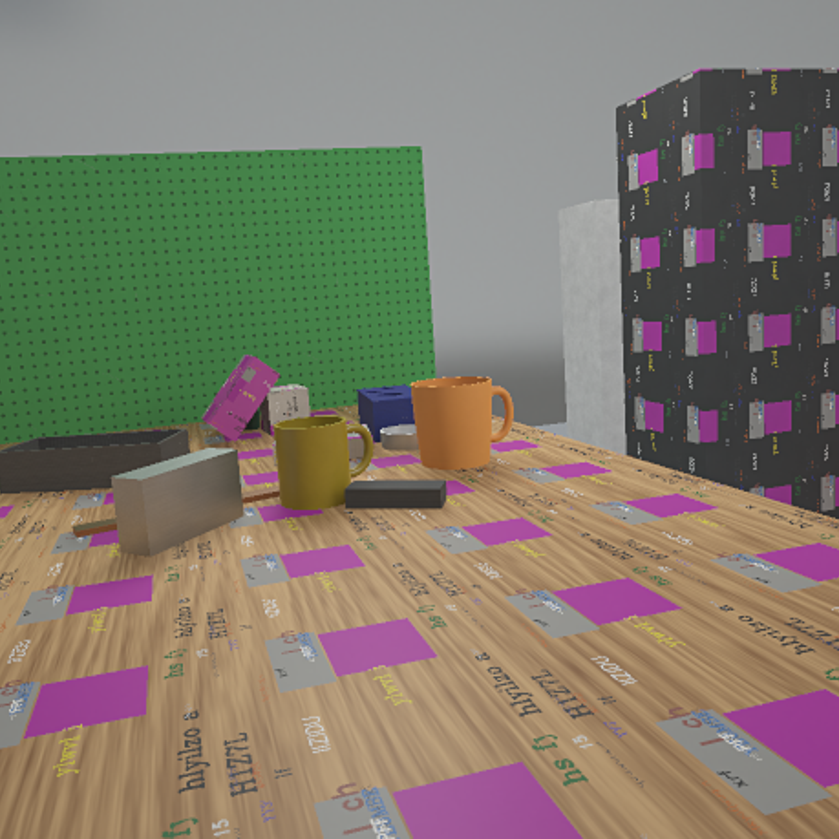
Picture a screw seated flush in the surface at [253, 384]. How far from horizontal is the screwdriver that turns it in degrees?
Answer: 0
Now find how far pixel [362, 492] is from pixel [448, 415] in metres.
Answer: 0.169
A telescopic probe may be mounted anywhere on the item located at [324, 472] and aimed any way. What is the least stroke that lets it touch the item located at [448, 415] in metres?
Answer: 0.085
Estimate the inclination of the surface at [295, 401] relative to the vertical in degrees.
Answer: 0
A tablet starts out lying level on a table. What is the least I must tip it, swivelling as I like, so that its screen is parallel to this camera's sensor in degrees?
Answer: 81
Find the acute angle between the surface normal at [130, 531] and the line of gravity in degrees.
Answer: 90
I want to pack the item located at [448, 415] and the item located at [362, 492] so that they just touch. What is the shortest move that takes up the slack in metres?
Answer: 0.119
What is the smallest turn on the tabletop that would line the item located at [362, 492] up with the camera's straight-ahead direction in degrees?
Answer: 78
